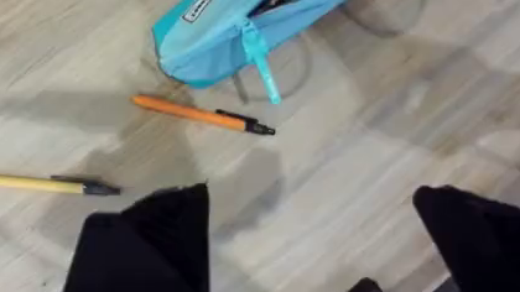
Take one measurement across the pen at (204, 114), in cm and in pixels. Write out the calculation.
Real span ≈ 14.6 cm
Edges: (133, 97), (275, 131)
Apparent span = √((275 − 133)² + (131 − 97)²) = 146 px
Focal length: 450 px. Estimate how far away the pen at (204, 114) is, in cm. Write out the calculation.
Depth = focal length × real span ÷ apparent span = 450 × 14.6 ÷ 146 = 45.0 cm
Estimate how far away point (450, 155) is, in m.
0.518
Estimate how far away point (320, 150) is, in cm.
48.3
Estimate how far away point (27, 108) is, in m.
0.417
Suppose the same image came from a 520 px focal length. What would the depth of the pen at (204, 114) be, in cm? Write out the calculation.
Depth = focal length × real span ÷ apparent span = 520 × 14.6 ÷ 146 = 52.0 cm
